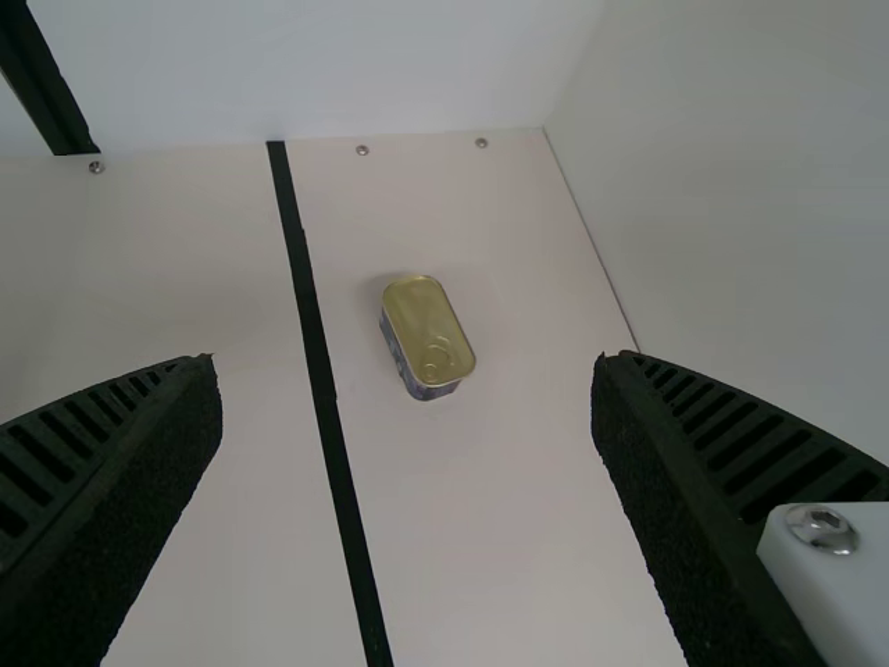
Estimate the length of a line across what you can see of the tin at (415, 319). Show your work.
True size ≈ 10.6 cm
Edges: (397, 280), (450, 392)
Apparent size = √((450 − 397)² + (392 − 280)²) = 124 px
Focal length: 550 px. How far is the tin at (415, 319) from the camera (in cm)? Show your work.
Depth = focal length × true size ÷ apparent size = 550 × 10.6 ÷ 124 = 47.0 cm
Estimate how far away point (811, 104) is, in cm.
35.1
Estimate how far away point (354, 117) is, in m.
0.57
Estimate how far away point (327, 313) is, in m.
0.50
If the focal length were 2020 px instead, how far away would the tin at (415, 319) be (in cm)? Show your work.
Depth = focal length × true size ÷ apparent size = 2020 × 10.6 ÷ 124 = 172.7 cm
